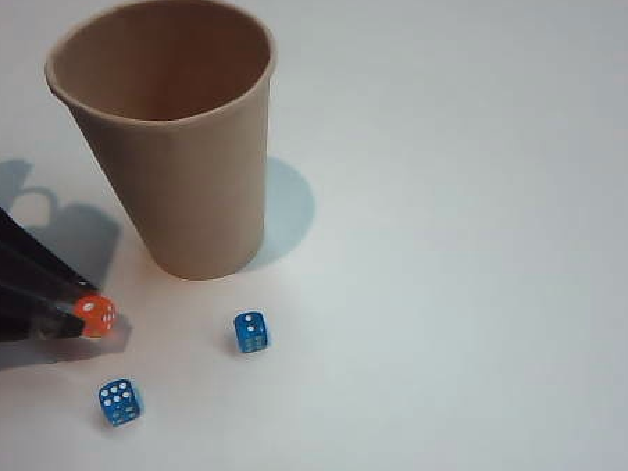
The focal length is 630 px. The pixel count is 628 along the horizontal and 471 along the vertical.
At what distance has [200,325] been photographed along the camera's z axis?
0.841 ft

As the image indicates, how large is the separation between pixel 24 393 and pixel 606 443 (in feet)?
0.701

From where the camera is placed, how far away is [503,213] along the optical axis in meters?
0.291

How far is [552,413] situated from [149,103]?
197 mm

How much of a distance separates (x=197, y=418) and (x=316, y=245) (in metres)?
0.093

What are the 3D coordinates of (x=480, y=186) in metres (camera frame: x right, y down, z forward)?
(0.079, -0.023, 0.302)

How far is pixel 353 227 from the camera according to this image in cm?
28.8

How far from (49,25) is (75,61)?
208 mm

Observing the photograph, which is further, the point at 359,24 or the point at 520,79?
the point at 359,24

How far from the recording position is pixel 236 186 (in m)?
0.233

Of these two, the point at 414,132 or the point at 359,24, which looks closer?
the point at 414,132

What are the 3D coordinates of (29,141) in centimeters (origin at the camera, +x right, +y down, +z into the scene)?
(-14.8, -4.9, 33.3)

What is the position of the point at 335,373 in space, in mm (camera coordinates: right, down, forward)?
(8, 53, 240)

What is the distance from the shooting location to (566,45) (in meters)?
0.372

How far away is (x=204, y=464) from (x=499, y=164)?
196mm

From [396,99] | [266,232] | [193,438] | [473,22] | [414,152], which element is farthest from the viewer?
[473,22]

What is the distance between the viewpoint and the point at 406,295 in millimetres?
263

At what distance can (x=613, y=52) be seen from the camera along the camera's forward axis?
366 millimetres

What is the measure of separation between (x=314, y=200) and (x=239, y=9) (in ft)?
0.318

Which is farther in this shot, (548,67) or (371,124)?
(548,67)

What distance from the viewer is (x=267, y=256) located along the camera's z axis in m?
0.279

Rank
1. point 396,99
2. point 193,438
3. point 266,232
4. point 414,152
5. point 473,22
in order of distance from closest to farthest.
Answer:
point 193,438, point 266,232, point 414,152, point 396,99, point 473,22

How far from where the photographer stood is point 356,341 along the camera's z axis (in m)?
0.249
